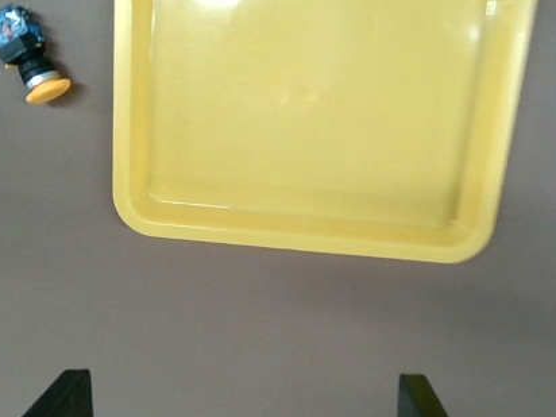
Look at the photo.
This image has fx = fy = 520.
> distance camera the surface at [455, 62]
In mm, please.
Approx. 444 mm
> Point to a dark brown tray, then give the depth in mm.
Dark brown tray not visible
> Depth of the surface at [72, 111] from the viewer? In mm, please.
Approx. 470 mm
